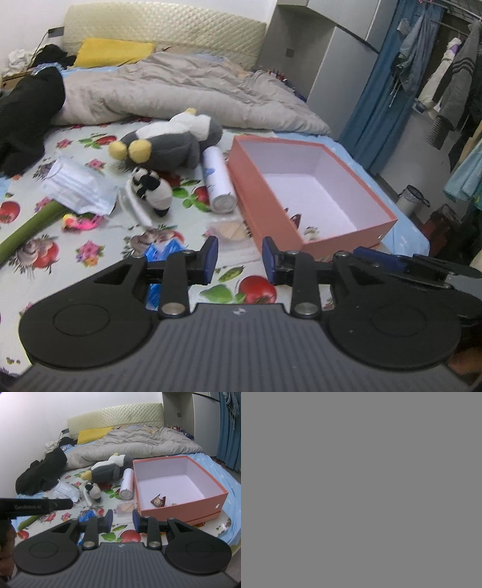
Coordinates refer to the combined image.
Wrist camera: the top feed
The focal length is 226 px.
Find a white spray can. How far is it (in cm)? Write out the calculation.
Position in the image: (218, 181)
Edge pixels: (204, 183), (229, 177)
Size in pixels = sqrt((229 - 204)^2 + (183 - 177)^2) = 26 px
True size ≈ 6.0 cm
Distance = focal length * true size / size in pixels = 226 * 6.0 / 26 = 52.2 cm
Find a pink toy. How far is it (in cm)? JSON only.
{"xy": [80, 224], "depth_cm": 35.5}
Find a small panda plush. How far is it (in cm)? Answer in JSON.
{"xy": [152, 189], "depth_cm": 39.7}
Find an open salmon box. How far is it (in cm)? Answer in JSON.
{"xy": [307, 187], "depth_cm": 66.7}
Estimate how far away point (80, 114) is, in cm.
59.7
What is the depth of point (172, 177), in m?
0.546
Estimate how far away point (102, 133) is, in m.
0.611
